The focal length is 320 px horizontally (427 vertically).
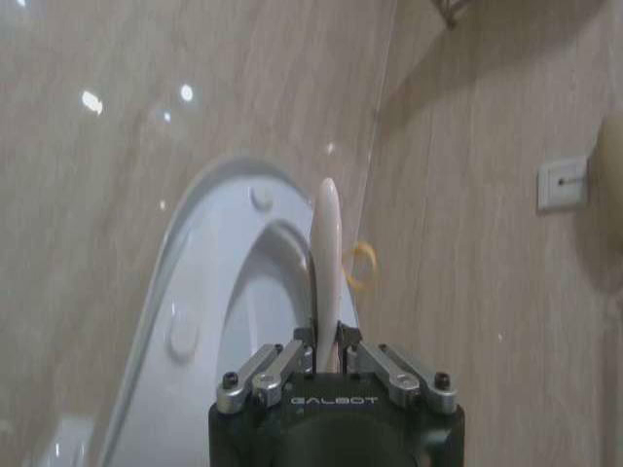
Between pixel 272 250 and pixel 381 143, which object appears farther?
pixel 381 143

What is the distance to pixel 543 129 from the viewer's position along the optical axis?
2.477 ft

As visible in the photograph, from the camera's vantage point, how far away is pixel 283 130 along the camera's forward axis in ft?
3.025

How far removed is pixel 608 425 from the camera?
53.4cm

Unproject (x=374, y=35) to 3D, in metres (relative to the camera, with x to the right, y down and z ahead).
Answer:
(0.255, -0.613, 1.253)

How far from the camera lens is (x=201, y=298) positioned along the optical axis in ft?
1.240

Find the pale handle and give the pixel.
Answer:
(326,263)

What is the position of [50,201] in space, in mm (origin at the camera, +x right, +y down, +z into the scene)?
(-453, -49, 548)

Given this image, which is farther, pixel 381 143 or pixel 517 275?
pixel 381 143

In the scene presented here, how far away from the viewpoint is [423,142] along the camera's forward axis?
1022 mm

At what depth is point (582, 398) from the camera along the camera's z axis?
22.32 inches

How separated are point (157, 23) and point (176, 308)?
1.901ft

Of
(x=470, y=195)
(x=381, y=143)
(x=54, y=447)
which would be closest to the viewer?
(x=54, y=447)

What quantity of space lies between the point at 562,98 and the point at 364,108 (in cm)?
60.5

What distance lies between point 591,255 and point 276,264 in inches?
24.70

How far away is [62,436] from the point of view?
1.706 ft

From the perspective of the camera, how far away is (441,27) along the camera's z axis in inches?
43.98

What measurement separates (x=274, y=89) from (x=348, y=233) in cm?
42.2
